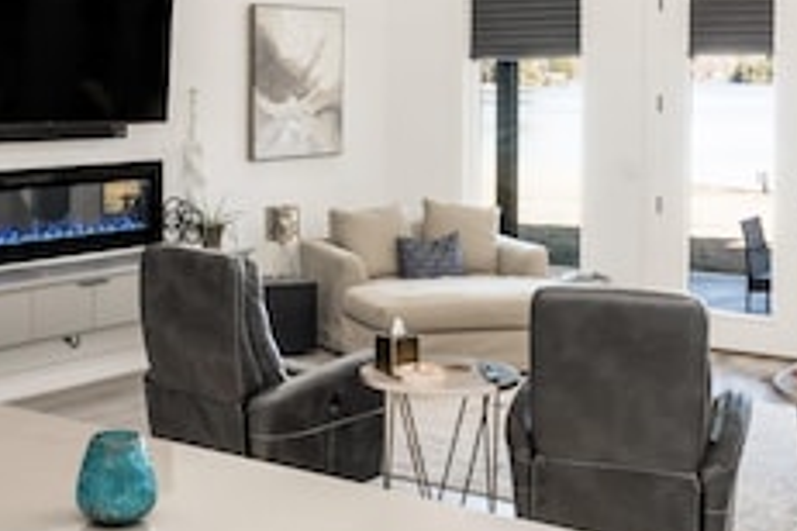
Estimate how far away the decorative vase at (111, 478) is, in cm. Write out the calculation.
Opposite edges: (116, 428), (116, 528)
Physical span ≈ 15.8 cm
Apparent span = 528 - 428 = 100 px
Focal length ≈ 1530 px
Depth = focal length · physical span / apparent span = 1530 · 15.8 / 100 = 241.7 cm
